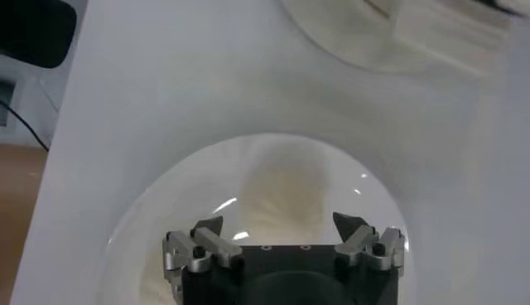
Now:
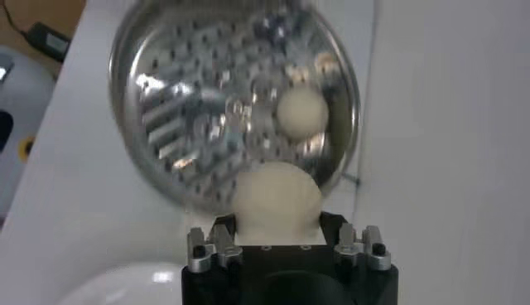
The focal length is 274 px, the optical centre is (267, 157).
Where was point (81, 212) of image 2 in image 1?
[180, 61]
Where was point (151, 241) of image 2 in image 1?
[282, 118]
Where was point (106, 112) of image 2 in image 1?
out of view
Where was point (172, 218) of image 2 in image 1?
[310, 86]
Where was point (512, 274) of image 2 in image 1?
out of view
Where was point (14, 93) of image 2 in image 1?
out of view
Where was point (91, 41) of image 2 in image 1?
out of view
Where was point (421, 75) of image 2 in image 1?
out of view
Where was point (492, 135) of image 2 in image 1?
out of view
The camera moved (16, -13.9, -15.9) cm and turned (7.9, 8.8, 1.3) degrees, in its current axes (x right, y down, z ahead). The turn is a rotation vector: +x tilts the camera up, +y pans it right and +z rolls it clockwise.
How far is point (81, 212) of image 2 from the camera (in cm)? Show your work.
Same point in image 1: (180, 61)
Lens distortion: small
With the camera's turn undone = (180, 61) rotated by (-7.9, -8.8, -1.3) degrees = (133, 100)
Disparity in y = 100 − 212 = -112 px
Pixels from centre = 100 − 157 = -57 px
Depth = (focal length × move down − pixels from centre × move ahead) ÷ disparity = (274 × (-13.9) − (-57) × (-15.9)) ÷ (-112) = (-3808.6 − 906.3) ÷ (-112) = -4714.9 ÷ (-112) = 42.1 cm
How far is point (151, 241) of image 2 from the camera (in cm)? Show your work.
Same point in image 1: (282, 118)
Lens distortion: small
With the camera's turn undone = (282, 118) rotated by (-7.9, -8.8, -1.3) degrees = (239, 156)
Disparity in x = 239 − 151 = 88 px
Pixels from centre = 239 − 267 = -28 px
Depth = (focal length × move right − pixels from centre × move ahead) ÷ disparity = (274 × 16 − (-28) × (-15.9)) ÷ 88 = (4384 − 445.2) ÷ 88 = 3938.8 ÷ 88 = 44.8 cm
